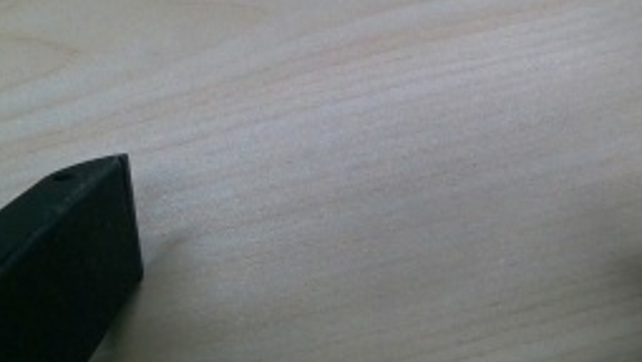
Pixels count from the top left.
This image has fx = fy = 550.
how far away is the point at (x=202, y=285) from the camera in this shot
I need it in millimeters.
about 102 millimeters
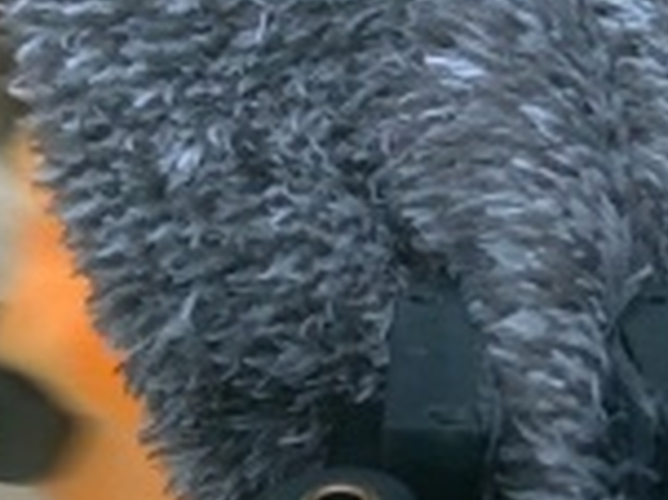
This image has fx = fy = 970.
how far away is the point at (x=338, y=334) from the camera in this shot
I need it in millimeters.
about 97 millimeters
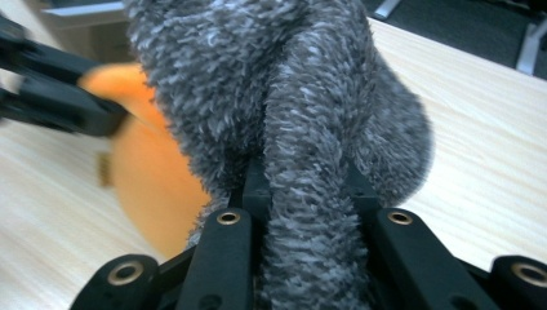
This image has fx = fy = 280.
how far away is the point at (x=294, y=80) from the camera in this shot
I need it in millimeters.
about 77 millimeters
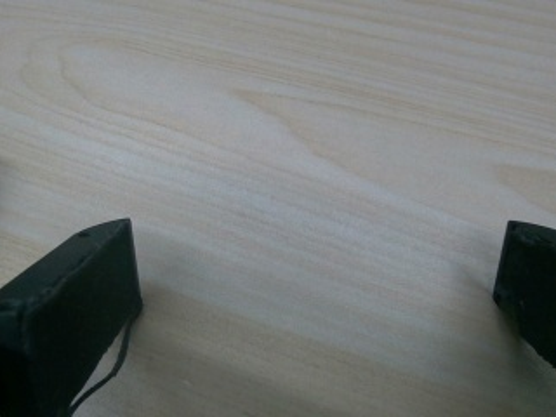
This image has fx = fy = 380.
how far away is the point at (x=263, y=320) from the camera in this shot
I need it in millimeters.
about 96 millimeters
